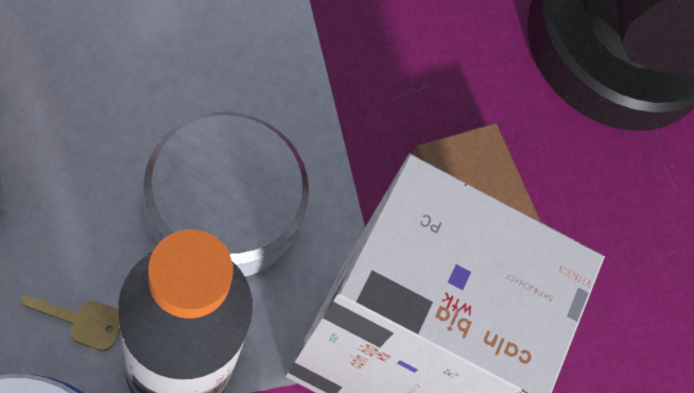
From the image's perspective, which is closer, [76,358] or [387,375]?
[387,375]

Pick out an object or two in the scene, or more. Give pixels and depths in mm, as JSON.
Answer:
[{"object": "bottle", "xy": [183, 323], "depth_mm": 384}, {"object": "box", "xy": [447, 313], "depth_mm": 391}, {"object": "key", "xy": [84, 321], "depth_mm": 521}, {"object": "can", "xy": [228, 186], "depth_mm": 528}]

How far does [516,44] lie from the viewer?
63.4cm

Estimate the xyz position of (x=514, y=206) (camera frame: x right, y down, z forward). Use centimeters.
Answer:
(9.3, 0.6, 56.3)

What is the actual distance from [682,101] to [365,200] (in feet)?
0.652

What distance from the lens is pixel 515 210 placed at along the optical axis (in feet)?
1.350

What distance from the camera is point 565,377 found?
56.2cm

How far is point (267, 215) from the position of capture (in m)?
0.526

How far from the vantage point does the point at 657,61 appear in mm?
562

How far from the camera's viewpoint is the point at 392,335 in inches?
15.63

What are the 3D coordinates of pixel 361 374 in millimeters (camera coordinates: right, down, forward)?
(7, 81, 464)

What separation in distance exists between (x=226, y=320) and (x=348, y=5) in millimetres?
283

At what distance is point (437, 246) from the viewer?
400 millimetres

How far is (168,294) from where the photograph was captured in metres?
0.365

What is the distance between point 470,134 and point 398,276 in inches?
7.87

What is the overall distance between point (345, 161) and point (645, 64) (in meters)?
0.177
